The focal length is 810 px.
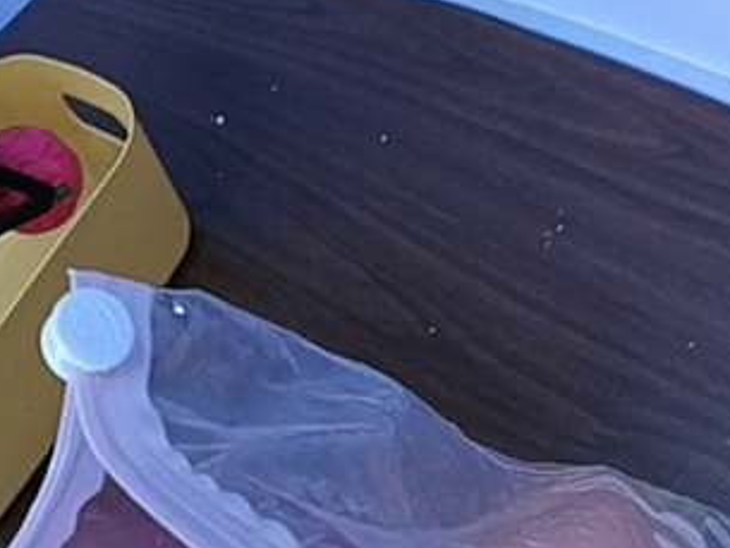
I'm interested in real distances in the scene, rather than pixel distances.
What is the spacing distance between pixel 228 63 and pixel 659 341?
0.41 metres

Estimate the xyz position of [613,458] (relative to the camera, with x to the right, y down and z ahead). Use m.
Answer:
(0.130, 0.097, 0.405)

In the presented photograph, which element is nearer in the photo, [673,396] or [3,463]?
[673,396]

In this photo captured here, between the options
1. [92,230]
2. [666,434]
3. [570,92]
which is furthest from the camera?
[570,92]

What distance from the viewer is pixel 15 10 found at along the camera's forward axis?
0.85 m

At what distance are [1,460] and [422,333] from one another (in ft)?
0.88

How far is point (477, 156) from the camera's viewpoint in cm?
52.8

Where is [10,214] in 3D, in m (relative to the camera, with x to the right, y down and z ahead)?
(-0.203, -0.035, 0.435)

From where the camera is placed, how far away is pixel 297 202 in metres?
0.55

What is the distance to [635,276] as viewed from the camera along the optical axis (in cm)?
45.5

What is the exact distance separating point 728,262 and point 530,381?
5.47 inches

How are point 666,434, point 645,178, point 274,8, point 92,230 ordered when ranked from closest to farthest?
1. point 666,434
2. point 92,230
3. point 645,178
4. point 274,8

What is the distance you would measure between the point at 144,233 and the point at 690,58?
0.38 metres

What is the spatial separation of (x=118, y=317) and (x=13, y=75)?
47.9 cm

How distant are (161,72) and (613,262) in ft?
1.35

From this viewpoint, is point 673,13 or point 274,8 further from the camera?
point 274,8

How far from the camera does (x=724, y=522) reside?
371 millimetres

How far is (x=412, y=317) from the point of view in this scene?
481mm

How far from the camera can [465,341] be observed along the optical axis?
18.26 inches

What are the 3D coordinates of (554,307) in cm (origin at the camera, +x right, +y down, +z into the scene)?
(10.9, 1.9, 45.9)

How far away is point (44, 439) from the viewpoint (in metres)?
0.48

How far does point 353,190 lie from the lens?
1.775 ft

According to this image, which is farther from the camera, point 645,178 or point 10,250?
point 10,250
